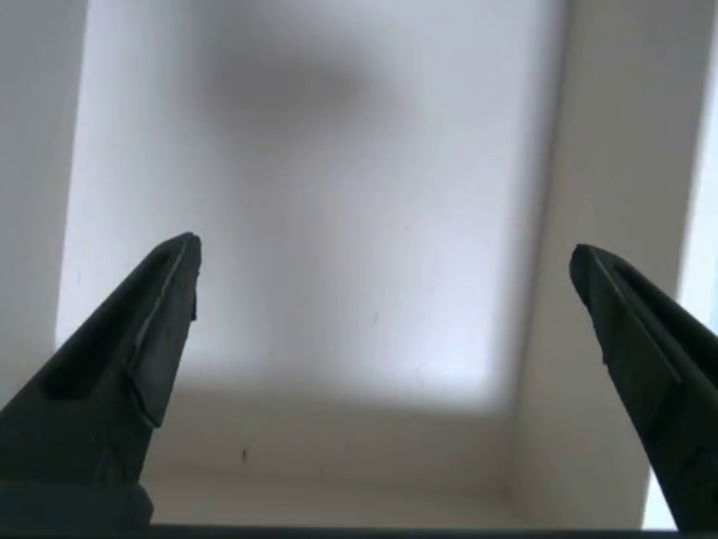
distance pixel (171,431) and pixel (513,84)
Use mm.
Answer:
345 millimeters
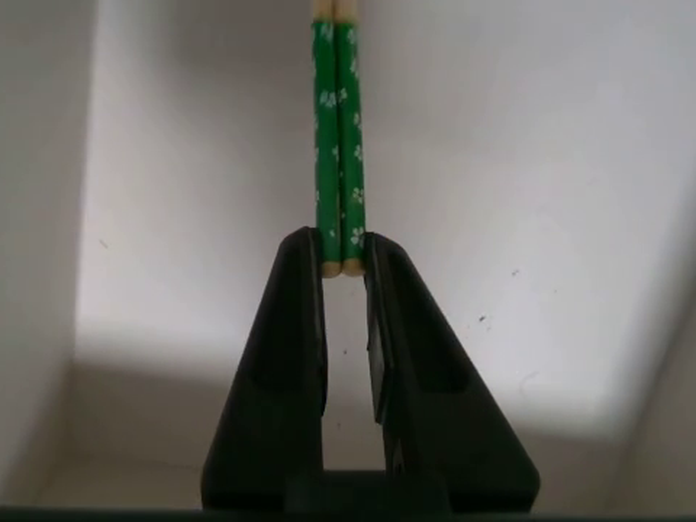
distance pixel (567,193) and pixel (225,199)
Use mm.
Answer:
179 millimeters
